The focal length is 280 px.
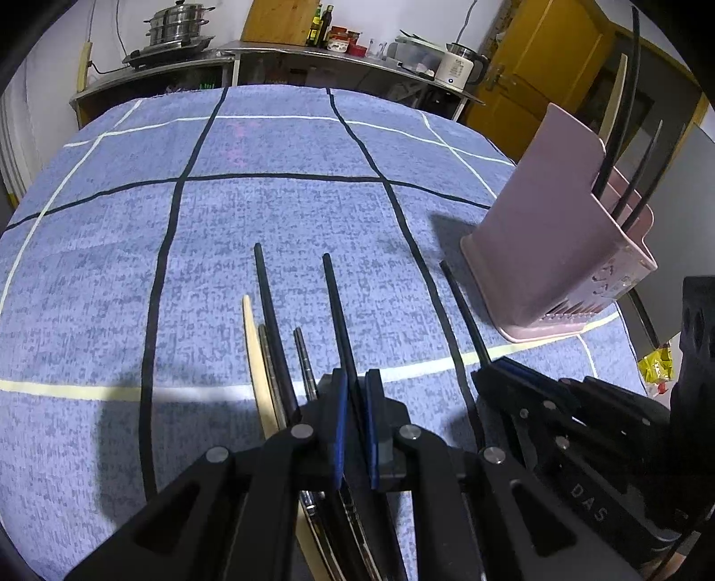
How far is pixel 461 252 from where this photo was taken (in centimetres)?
17.5

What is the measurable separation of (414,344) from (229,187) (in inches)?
5.69

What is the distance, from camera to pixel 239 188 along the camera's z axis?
0.500 ft

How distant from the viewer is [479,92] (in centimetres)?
82.5

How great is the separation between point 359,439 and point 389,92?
138.2cm

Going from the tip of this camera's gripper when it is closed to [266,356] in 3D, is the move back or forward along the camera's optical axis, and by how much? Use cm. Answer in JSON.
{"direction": "back", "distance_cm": 2.4}

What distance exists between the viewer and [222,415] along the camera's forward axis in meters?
0.090

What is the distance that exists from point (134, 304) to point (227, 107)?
10.04 inches

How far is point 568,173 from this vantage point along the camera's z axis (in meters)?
0.092

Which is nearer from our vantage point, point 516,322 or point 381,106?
point 516,322

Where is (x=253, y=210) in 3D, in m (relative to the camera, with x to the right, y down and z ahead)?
(-0.058, -0.055, 0.145)

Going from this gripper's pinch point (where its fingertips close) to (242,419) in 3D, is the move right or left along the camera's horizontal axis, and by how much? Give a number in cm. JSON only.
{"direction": "left", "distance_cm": 4.2}

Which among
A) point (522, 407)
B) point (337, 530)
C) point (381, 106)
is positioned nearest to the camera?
point (337, 530)

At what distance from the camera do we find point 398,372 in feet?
0.386

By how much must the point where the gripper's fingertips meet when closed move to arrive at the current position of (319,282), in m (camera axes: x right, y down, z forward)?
(-0.016, -0.046, 0.001)

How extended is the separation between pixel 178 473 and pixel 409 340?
0.116m

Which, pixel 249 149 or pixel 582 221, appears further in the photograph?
pixel 249 149

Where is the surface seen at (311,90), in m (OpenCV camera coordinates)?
(-0.058, -0.300, 0.291)

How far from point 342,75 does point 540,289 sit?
1.276 meters

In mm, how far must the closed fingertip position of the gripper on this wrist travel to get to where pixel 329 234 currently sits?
78

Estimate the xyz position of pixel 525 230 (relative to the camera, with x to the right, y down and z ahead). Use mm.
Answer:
(95, -42, 126)

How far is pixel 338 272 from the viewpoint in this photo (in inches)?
5.39

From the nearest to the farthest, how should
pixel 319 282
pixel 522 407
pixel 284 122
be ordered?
pixel 522 407 → pixel 319 282 → pixel 284 122

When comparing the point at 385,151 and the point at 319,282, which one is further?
the point at 385,151

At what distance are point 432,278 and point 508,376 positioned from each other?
0.070m

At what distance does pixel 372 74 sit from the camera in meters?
0.905

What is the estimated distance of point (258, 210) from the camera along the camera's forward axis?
14.6 cm
